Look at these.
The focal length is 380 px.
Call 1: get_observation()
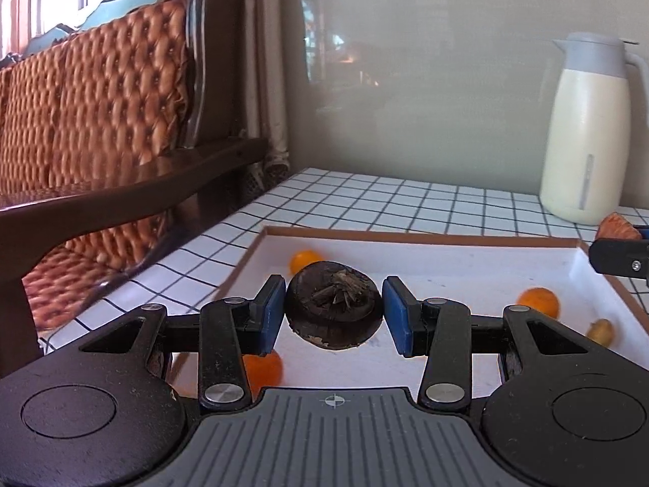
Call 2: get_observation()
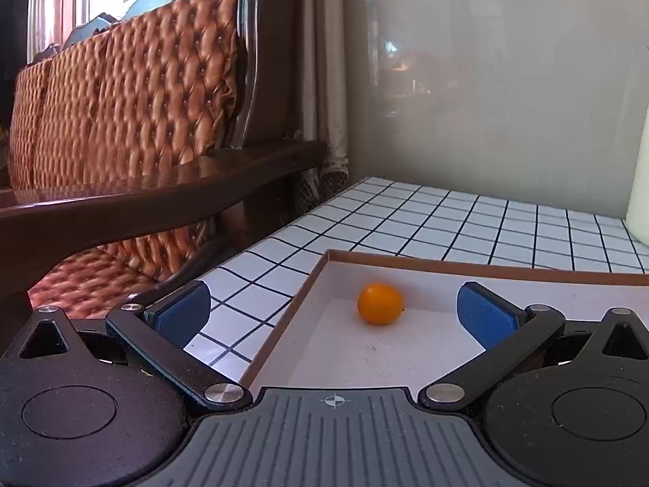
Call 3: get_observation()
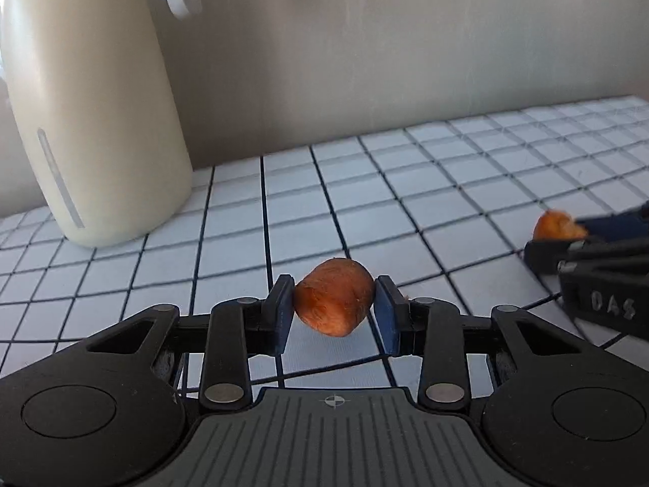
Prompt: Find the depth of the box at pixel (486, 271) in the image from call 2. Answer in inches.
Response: 10

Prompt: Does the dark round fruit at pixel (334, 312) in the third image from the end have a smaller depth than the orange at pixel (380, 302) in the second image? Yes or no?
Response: Yes

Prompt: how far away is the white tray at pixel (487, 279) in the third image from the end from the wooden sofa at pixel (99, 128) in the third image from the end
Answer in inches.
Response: 29

